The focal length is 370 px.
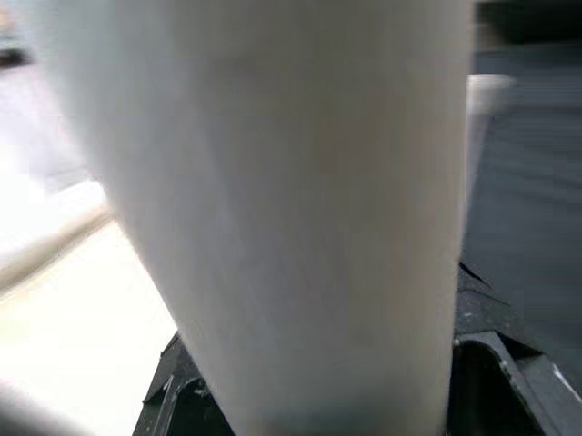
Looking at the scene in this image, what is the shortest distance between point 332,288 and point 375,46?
0.130 ft

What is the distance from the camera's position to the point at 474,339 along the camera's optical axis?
6.2 centimetres

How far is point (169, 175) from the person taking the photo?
0.055 metres

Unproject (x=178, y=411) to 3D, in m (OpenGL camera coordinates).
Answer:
(-0.019, -0.033, -0.061)

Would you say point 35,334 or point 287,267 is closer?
point 287,267

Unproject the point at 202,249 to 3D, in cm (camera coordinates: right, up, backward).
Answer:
(-1.4, -0.6, -6.0)

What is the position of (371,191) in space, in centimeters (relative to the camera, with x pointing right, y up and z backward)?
(1.3, 0.4, -6.1)

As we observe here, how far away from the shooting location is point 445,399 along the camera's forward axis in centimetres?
6.5

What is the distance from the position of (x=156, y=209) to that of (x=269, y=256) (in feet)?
0.063

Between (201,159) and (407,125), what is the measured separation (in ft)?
0.108

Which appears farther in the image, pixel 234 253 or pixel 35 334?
pixel 35 334

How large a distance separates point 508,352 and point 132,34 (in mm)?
74

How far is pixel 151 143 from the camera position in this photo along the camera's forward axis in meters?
0.054

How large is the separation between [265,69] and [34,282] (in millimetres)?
316

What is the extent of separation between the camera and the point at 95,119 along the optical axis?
54 mm

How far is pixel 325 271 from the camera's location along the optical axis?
64mm

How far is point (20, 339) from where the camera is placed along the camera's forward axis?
9.49 inches

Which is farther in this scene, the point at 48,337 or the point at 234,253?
the point at 48,337

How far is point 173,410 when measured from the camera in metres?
0.060

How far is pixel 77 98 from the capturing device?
0.053m

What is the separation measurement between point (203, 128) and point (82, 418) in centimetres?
20.2
